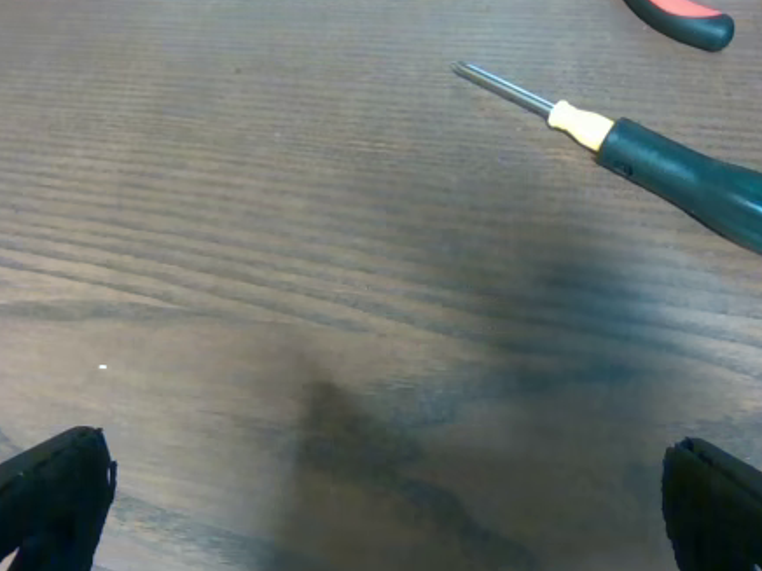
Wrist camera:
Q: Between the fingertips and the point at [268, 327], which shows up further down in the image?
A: The fingertips.
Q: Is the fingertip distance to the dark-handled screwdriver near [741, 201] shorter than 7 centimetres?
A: Nope.
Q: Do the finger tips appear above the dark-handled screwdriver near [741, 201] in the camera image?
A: Nope.
